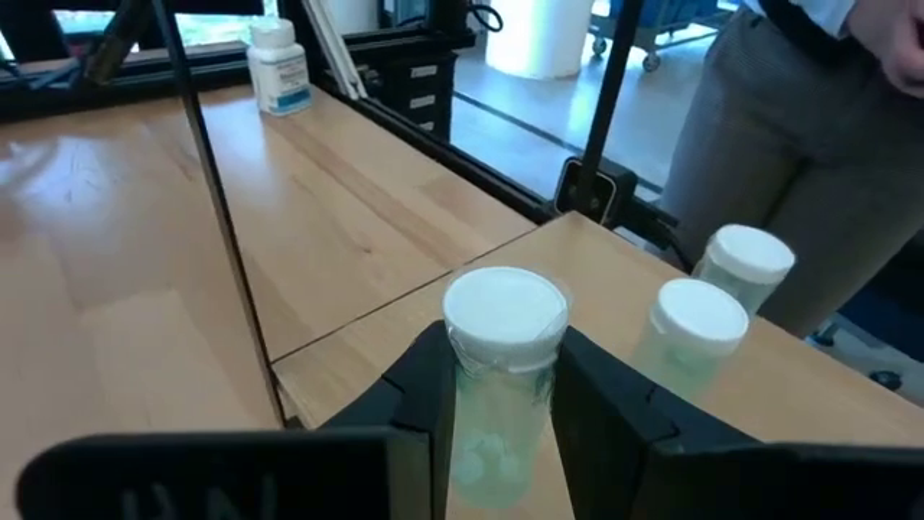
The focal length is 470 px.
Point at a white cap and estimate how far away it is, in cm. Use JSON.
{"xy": [506, 305], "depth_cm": 9.7}
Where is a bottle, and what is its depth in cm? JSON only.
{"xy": [277, 64], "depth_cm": 45.2}
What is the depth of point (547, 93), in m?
3.130
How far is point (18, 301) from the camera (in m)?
0.261
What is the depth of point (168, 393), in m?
0.224
